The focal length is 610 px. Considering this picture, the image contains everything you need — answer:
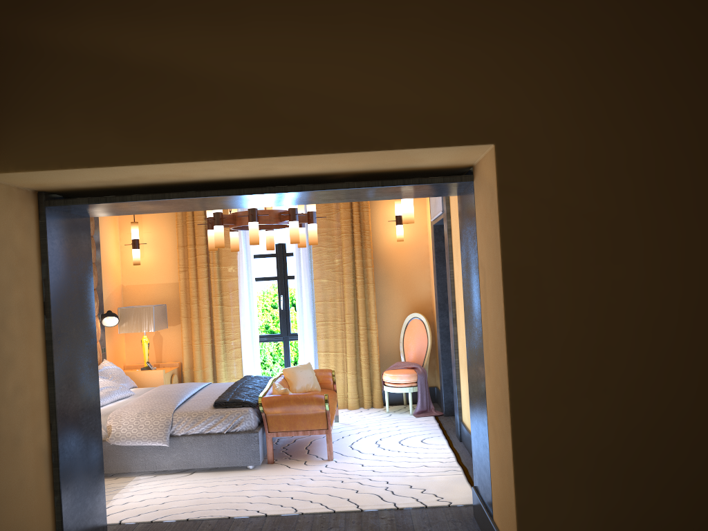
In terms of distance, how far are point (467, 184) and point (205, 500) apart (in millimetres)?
3004

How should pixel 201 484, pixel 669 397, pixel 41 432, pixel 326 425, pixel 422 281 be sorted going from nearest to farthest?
pixel 669 397
pixel 41 432
pixel 201 484
pixel 326 425
pixel 422 281

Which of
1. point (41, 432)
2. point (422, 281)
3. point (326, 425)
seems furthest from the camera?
point (422, 281)

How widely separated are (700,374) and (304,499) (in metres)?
2.80

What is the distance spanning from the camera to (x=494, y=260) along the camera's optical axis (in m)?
3.07

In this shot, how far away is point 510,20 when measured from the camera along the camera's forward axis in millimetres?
2916

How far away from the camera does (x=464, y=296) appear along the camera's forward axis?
400 cm

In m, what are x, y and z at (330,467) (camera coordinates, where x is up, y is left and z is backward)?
(-1.61, 0.20, -5.22)

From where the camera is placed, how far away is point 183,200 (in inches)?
140

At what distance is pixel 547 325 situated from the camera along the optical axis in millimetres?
2912

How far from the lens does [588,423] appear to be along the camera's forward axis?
291cm

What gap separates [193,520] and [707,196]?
3702mm

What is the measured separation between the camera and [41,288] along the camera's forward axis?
3480 mm

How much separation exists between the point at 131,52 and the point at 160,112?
32cm

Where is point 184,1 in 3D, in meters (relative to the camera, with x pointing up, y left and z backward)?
(1.33, 0.81, -2.93)

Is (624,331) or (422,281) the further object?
(422,281)

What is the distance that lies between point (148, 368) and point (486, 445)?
4.82 meters

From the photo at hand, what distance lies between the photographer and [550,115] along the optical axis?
9.56 feet

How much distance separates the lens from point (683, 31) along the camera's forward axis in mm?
2909

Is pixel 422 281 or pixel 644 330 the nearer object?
pixel 644 330

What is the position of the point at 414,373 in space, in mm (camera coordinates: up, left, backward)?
(-1089, -696, -7055)

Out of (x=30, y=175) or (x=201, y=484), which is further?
(x=201, y=484)

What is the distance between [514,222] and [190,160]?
5.16 feet
